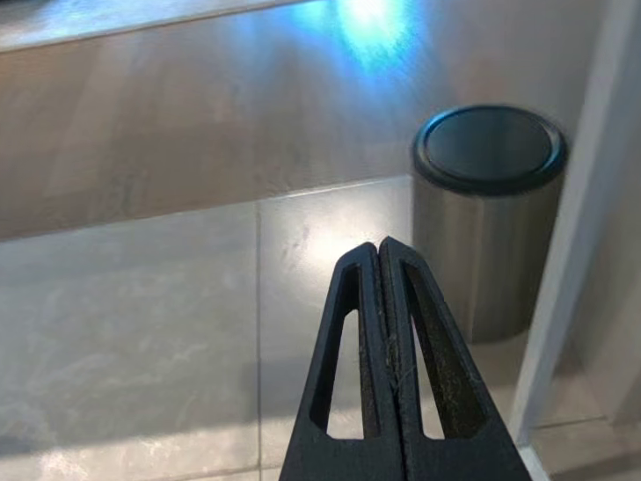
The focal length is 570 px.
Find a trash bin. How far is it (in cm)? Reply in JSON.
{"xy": [490, 147], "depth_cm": 74.5}
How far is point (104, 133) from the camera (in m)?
1.419
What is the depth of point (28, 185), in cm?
131.1
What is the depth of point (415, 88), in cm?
138.1
